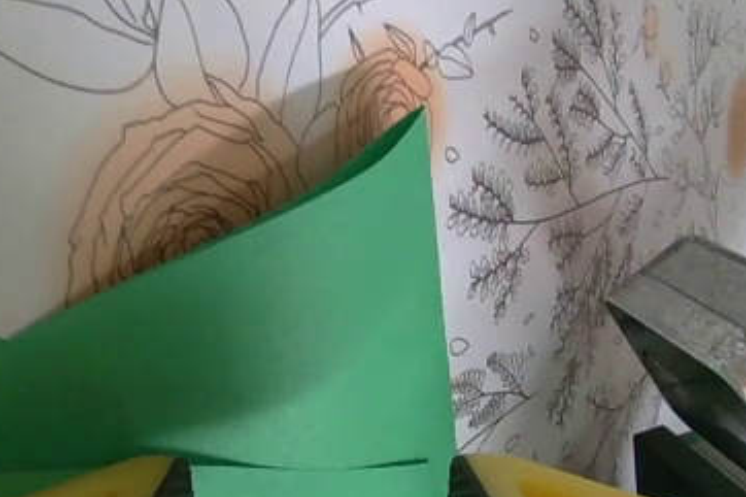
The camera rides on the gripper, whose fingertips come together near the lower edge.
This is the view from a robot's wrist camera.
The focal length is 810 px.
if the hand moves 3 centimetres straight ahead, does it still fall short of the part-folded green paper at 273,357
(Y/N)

N

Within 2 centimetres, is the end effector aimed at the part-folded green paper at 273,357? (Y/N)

Y

